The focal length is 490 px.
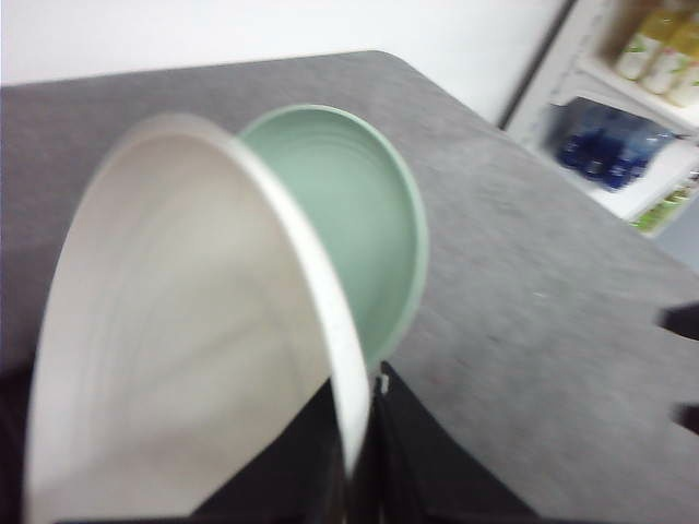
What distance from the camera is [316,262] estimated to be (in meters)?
0.114

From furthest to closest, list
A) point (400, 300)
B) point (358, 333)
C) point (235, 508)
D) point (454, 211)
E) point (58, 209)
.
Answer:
point (454, 211) → point (58, 209) → point (358, 333) → point (400, 300) → point (235, 508)

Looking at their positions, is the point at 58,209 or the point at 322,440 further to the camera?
the point at 58,209

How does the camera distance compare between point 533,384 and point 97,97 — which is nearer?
point 533,384

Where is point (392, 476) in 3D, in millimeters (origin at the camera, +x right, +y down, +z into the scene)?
(5, 38, 88)

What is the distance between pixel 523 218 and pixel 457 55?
573mm

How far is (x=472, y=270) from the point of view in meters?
0.562

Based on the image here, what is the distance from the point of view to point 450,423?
415 mm

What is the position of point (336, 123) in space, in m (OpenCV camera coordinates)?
(-0.019, -0.095, 0.344)

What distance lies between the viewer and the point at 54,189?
0.456 metres

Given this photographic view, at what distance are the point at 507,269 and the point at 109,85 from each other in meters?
0.517

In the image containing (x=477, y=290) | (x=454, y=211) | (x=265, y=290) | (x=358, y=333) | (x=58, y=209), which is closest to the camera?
(x=265, y=290)

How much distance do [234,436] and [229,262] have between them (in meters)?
0.058

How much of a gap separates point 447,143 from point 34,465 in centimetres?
66.9

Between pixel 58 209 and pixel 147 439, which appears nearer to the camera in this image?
pixel 147 439

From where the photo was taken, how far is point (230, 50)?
0.700 m

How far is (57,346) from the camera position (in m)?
0.204

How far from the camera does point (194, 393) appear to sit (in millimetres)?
178

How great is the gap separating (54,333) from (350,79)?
68.7 cm

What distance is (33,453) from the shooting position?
0.645ft

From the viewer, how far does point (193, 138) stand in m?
0.155

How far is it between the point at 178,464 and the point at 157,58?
0.598m

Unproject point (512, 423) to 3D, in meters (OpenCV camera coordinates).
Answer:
(0.130, 0.141, 0.433)
